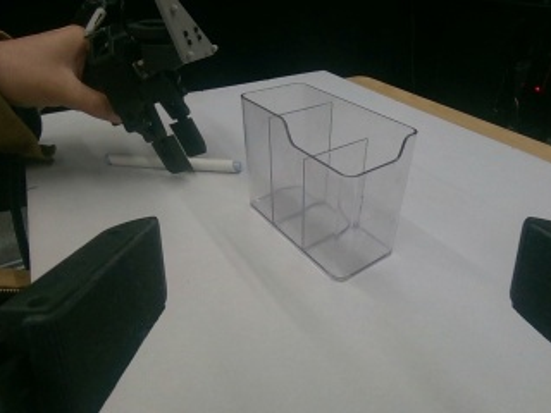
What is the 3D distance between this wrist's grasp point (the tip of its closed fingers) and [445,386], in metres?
0.148

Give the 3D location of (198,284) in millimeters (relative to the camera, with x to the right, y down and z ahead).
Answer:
(-53, 55, 264)

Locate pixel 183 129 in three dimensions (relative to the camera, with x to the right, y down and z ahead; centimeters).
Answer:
(-9.4, -7.9, 39.0)

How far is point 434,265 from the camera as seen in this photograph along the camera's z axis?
27.7cm

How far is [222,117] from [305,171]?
12.46 inches

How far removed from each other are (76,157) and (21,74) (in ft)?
0.358

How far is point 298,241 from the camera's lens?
0.291m

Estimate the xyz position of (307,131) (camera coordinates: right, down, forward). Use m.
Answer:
(0.025, -0.058, 0.291)

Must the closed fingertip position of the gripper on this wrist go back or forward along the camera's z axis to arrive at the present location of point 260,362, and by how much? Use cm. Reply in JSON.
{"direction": "forward", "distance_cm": 10.2}

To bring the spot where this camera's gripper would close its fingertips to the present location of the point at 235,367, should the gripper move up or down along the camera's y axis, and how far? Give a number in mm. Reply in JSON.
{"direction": "down", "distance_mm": 84}

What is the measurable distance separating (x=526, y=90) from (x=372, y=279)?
2.200m

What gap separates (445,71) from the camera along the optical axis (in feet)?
5.257

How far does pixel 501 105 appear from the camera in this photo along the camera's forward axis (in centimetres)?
189.1

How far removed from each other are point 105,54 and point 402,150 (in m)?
0.251

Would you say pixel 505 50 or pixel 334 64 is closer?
pixel 334 64

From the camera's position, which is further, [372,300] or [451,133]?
[451,133]

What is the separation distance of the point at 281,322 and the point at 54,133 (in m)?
0.397

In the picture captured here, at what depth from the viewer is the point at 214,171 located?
15.63 inches

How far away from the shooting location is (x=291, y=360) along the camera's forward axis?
21.4cm

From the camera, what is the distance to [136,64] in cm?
32.8

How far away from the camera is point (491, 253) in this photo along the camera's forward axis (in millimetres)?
286

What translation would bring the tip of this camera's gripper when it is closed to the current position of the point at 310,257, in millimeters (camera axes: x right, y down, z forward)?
(12, 32, 172)

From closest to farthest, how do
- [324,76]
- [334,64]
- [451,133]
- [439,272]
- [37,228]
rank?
[439,272]
[37,228]
[451,133]
[324,76]
[334,64]

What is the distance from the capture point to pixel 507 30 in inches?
64.89

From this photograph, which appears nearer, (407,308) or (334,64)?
(407,308)

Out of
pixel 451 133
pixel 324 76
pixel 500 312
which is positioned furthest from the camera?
pixel 324 76

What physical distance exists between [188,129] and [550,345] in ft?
1.148
